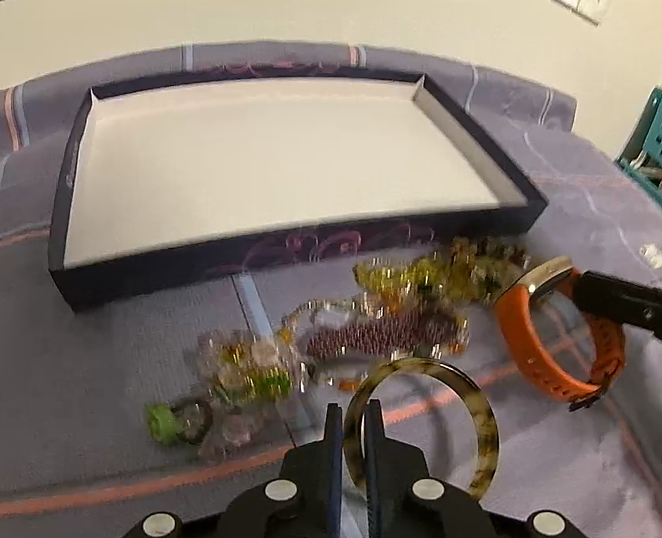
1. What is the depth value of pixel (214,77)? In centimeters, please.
27.7 centimeters
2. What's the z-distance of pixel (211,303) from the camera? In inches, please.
6.9 inches
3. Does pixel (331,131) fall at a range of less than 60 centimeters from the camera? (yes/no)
yes
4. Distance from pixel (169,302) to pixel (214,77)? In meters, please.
0.200 meters
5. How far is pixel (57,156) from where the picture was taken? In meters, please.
0.232 meters
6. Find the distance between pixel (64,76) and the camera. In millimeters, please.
260 millimeters
